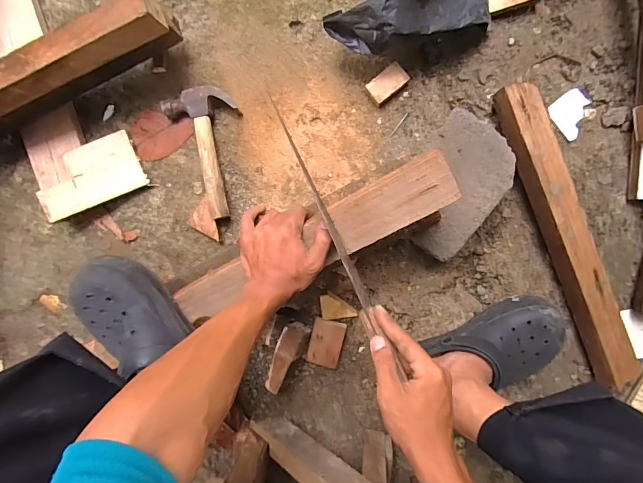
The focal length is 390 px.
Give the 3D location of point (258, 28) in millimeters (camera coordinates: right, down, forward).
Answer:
(-106, -356, 659)

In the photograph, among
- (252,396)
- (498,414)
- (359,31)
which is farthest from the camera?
(252,396)

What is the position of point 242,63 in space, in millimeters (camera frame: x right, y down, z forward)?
(-134, -301, 669)

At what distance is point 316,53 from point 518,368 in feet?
1.945

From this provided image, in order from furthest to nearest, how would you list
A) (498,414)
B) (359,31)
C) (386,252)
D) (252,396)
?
(252,396)
(386,252)
(359,31)
(498,414)

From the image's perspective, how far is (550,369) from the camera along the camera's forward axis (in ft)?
2.152

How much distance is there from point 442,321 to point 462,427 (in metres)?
0.182

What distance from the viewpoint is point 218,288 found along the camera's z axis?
0.545 metres

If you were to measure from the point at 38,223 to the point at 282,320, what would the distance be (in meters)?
0.486

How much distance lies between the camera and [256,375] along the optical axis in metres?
0.742

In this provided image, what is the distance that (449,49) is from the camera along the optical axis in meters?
0.640

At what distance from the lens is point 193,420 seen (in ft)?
0.964

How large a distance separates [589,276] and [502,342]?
166mm

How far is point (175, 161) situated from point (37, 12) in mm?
359

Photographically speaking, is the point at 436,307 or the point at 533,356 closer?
the point at 533,356

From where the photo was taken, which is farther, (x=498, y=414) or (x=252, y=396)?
(x=252, y=396)

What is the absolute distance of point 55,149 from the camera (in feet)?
2.284

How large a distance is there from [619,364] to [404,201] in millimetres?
459

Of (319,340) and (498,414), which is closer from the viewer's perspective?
(498,414)

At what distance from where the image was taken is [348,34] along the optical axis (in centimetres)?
58.4

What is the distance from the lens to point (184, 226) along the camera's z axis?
0.701 meters

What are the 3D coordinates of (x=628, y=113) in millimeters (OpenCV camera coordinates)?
(463, -193, 596)

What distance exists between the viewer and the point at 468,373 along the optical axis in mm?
559
